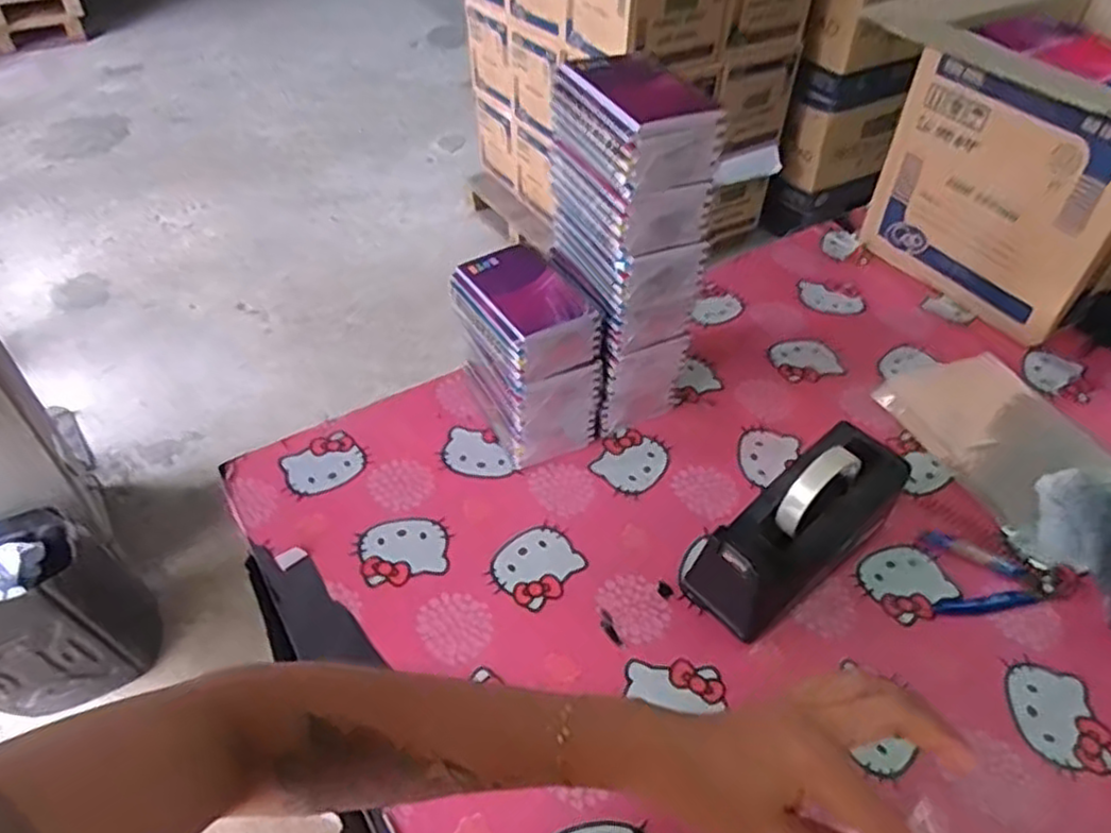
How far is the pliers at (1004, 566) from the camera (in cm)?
67.2
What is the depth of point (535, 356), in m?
0.70
